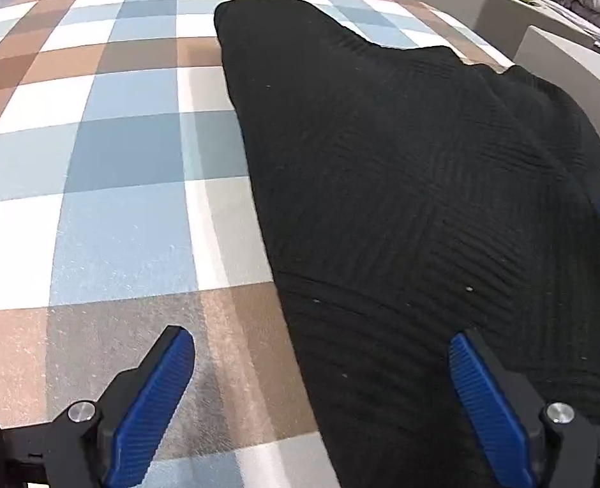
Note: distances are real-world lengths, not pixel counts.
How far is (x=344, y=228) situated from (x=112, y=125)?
0.532 feet

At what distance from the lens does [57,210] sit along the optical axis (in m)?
0.167

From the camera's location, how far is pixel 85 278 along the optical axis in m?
0.148

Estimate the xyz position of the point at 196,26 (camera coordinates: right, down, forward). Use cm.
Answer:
(-10.2, -20.7, 32.5)

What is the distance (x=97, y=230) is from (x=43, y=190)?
0.154 feet

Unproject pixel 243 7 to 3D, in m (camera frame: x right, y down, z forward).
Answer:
(-0.044, -0.176, 0.252)

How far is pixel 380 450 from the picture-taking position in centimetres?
10.7

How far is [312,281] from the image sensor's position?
5.34 inches

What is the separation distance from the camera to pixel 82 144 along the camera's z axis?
199mm

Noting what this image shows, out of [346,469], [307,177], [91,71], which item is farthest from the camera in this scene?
[91,71]

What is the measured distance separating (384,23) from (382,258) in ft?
1.314

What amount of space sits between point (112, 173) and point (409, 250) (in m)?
0.153

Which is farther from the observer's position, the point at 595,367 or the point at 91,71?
the point at 91,71

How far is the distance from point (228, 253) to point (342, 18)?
1.170 feet

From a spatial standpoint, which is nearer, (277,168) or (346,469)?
(346,469)

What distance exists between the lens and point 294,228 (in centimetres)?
14.9

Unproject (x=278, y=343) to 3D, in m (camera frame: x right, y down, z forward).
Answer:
(-0.008, 0.038, 0.148)

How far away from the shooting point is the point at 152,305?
14.8 centimetres

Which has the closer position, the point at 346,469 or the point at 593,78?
the point at 346,469

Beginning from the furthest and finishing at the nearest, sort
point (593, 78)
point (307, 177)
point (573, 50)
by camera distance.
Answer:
1. point (573, 50)
2. point (593, 78)
3. point (307, 177)

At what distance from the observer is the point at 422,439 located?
10.7cm

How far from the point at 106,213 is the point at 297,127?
0.331ft

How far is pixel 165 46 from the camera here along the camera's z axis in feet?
0.950
